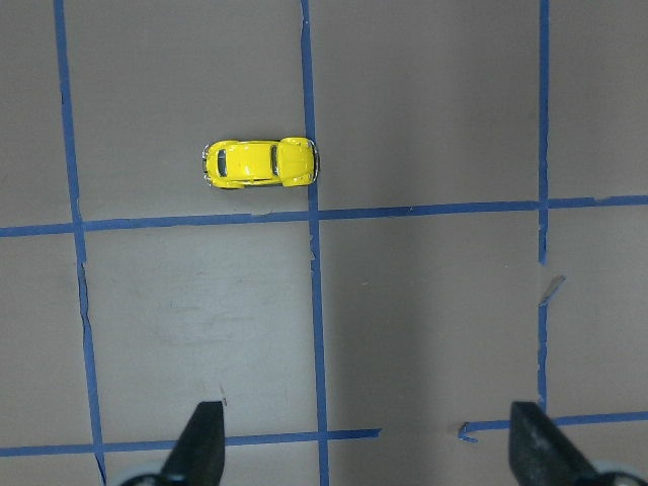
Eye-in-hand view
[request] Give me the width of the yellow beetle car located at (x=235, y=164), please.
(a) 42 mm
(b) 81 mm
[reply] a
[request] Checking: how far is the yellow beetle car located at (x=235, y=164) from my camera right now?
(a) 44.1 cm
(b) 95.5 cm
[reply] a
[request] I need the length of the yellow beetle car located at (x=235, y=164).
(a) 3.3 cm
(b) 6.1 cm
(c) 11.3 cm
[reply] c
